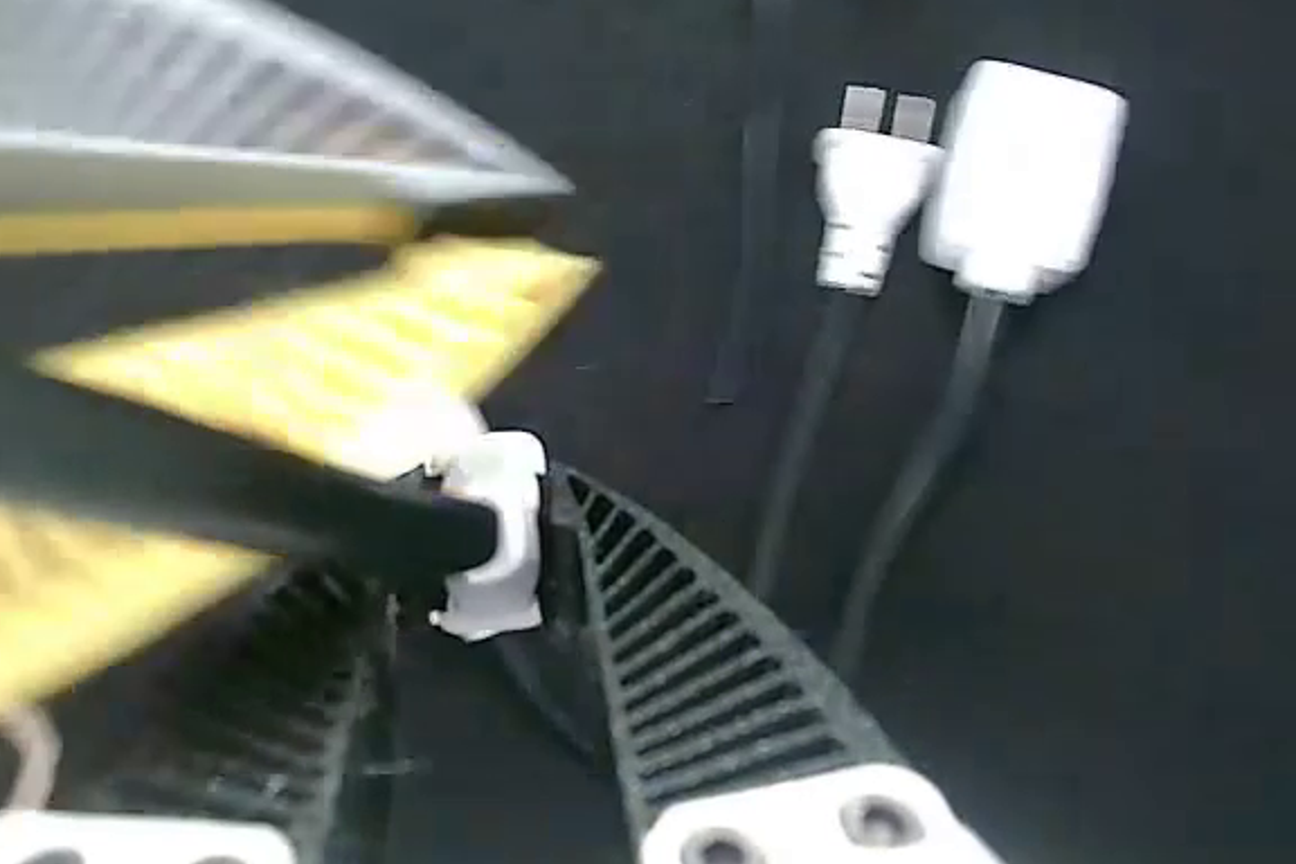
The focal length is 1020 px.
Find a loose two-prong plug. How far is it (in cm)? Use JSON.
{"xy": [869, 185], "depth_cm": 24.7}
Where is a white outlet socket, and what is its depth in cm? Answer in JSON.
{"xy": [1027, 174], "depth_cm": 23.5}
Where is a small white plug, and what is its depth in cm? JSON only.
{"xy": [516, 570], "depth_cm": 11.9}
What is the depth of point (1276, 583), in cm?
22.4
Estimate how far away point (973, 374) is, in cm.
24.0
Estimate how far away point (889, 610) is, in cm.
22.4
